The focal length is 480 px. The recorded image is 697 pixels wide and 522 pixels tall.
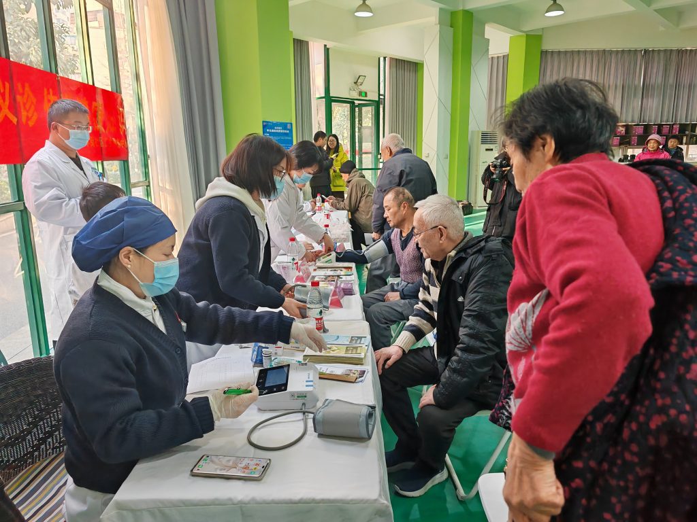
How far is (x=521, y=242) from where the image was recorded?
0.89 m

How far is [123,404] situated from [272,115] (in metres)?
4.34

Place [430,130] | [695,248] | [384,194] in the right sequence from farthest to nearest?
[430,130], [384,194], [695,248]

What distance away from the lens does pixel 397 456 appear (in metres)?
2.15

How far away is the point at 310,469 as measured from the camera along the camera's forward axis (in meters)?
1.12

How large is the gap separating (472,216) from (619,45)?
522cm

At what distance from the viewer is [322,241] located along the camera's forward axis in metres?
3.57

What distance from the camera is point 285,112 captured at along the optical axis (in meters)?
5.15

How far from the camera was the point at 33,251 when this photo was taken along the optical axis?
295cm

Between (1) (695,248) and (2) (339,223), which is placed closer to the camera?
(1) (695,248)

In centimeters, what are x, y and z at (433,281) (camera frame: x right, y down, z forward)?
(40, 10, 226)

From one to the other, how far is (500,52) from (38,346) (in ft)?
38.2

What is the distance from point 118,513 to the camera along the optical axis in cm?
104

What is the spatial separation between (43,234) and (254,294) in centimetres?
163

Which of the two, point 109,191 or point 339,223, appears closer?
point 109,191

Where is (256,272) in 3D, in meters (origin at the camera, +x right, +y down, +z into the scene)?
(-0.42, 0.06, 2.21)

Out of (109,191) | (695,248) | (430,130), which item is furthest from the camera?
(430,130)

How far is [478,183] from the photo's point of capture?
31.9 feet

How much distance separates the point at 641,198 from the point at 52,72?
11.3 ft

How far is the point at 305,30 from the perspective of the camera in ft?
26.1

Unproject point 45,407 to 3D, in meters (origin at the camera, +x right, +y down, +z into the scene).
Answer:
(-0.95, 0.46, 1.51)

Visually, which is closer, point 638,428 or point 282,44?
point 638,428

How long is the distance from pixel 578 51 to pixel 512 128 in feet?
37.6
